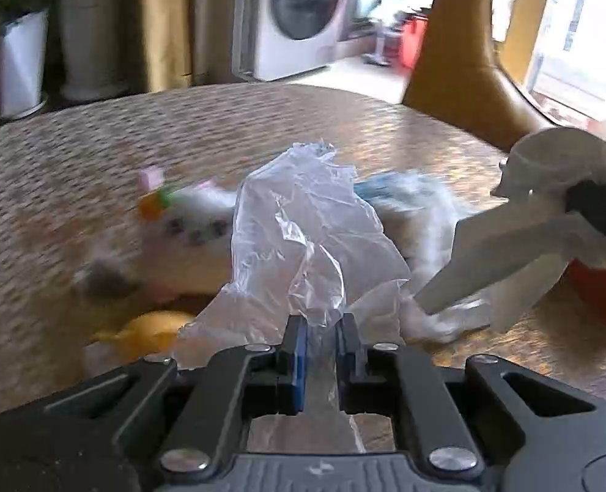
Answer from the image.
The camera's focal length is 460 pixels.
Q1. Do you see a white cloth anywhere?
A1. Yes.

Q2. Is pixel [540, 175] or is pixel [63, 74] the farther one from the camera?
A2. pixel [63, 74]

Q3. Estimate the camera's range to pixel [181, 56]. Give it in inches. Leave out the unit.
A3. 64.6

